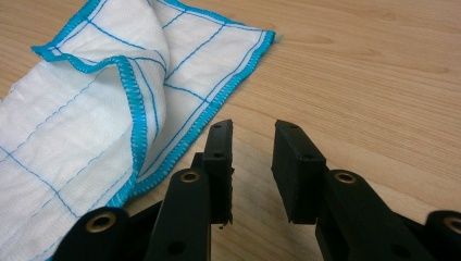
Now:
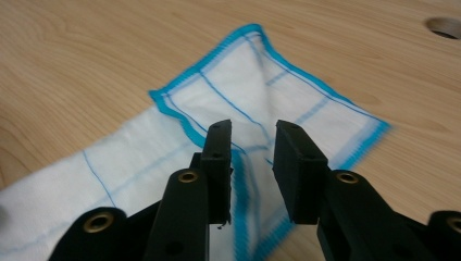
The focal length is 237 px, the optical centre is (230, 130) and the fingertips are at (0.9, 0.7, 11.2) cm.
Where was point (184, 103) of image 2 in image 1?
[75, 49]
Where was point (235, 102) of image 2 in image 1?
[129, 40]
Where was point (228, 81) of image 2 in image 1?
[118, 22]
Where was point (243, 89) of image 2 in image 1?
[134, 27]
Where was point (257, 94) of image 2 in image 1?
[149, 28]
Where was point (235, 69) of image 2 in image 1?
[122, 9]
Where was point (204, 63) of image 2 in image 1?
[90, 10]
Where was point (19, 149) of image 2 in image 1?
out of view
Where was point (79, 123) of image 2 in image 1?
out of view
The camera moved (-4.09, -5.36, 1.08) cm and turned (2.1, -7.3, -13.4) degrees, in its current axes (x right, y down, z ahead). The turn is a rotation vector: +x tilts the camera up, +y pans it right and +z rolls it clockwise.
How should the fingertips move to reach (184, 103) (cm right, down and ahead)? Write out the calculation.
Same point in image 1: (75, 49)
Lens distortion: small
With the camera's turn undone = (75, 49) rotated by (-2.1, 7.3, 13.4) degrees = (136, 36)
Shift in y = 36 - 103 = -67 px
Pixels from centre = 36 - 130 = -94 px
Depth = (focal length * move down - pixels from centre * move ahead) / shift = (237 * (-5.36) - (-94) * 1.08) / (-67) = (-1270.32 - (-101.52)) / (-67) = -1168.8 / (-67) = 17.4 cm
Right of the camera = (x - centre x) * depth / focal length = (184 - 230) * 17.4 / 237 = -3.4 cm
Down from the camera = (y - centre y) * depth / focal length = (103 - 130) * 17.4 / 237 = -2.0 cm
From the fingertips = (right, down, depth) - fingertips = (-3.4, -2.0, 17.4) - (0.9, 0.7, 11.2) = (-4.3, -2.7, 6.2) cm
Between the fingers? no
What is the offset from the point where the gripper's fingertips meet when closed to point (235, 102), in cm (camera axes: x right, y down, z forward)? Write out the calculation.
Same point in image 1: (129, 40)
Lens distortion: small
With the camera's turn undone = (129, 40) rotated by (-2.1, 7.3, 13.4) degrees = (185, 37)
Shift in y = 37 - 102 = -65 px
Pixels from centre = 37 - 130 = -93 px
Depth = (focal length * move down - pixels from centre * move ahead) / shift = (237 * (-5.36) - (-93) * 1.08) / (-65) = (-1270.32 - (-100.44)) / (-65) = -1169.88 / (-65) = 18.0 cm
Right of the camera = (x - centre x) * depth / focal length = (235 - 230) * 18.0 / 237 = 0.4 cm
Down from the camera = (y - centre y) * depth / focal length = (102 - 130) * 18.0 / 237 = -2.1 cm
From the fingertips = (right, down, depth) - fingertips = (0.4, -2.1, 18.0) - (0.9, 0.7, 11.2) = (-0.5, -2.8, 6.8) cm
Between the fingers? no
